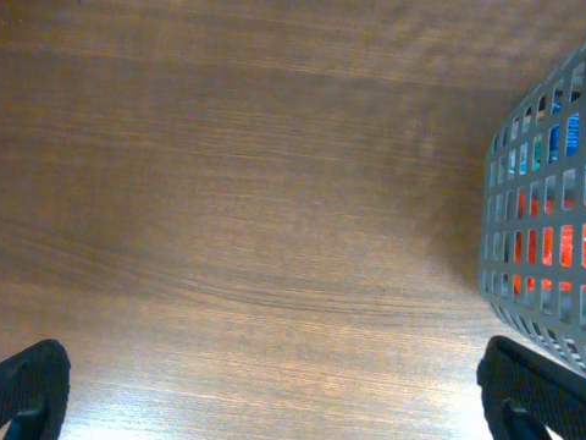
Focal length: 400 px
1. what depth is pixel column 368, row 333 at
43.4 cm
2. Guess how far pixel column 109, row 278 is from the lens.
45.1 cm
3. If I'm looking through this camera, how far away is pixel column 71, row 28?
47.7 cm
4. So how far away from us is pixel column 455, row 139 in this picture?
44.4 cm
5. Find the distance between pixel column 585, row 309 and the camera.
21.5 cm
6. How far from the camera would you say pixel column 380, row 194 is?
44.4 cm
